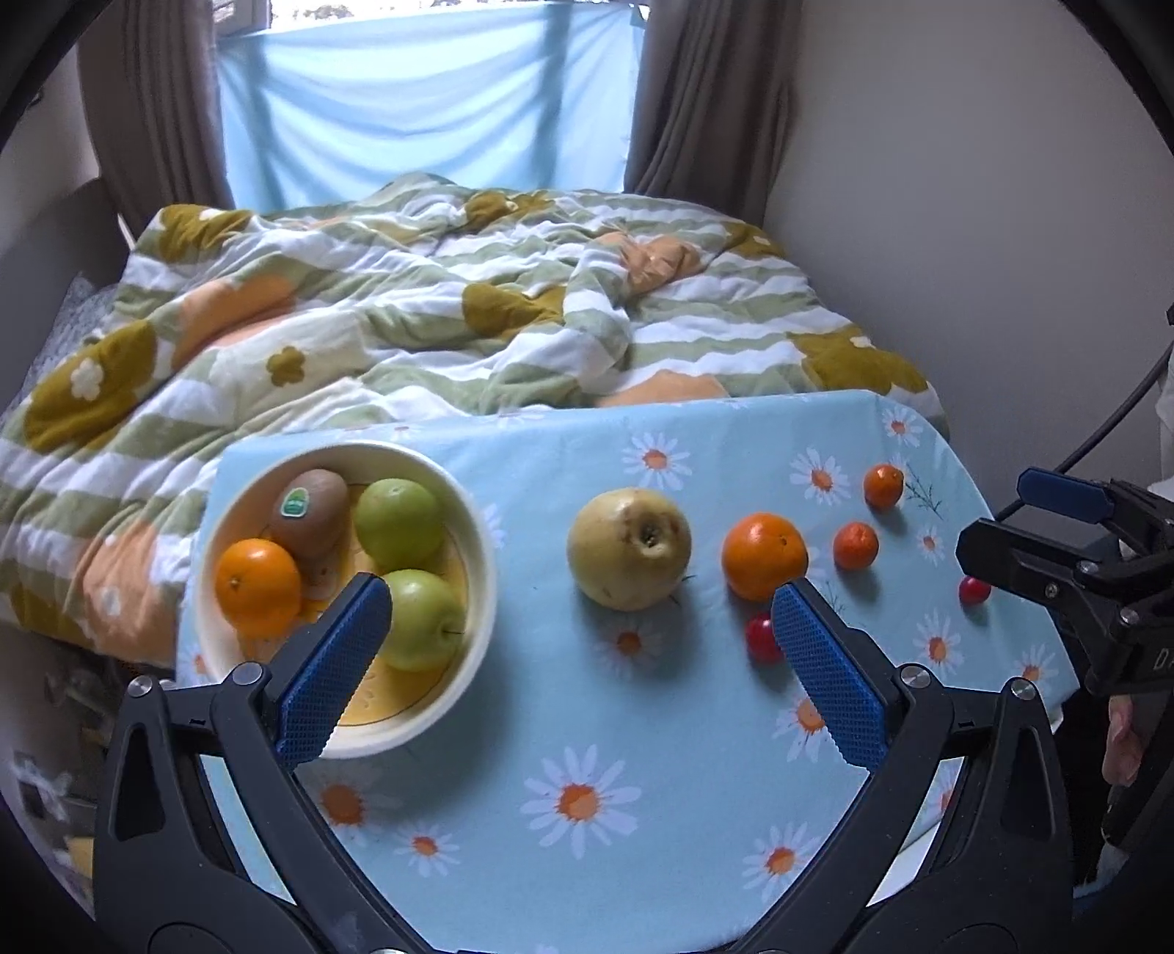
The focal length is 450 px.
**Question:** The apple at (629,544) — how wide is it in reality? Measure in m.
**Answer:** 0.067 metres

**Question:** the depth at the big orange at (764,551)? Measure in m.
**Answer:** 0.248 metres

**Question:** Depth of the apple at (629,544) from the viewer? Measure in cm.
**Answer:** 22.8 centimetres

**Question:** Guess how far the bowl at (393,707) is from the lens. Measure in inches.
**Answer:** 7.9 inches

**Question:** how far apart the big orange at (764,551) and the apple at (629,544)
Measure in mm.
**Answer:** 86 millimetres

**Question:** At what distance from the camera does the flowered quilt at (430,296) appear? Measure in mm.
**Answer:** 670 millimetres

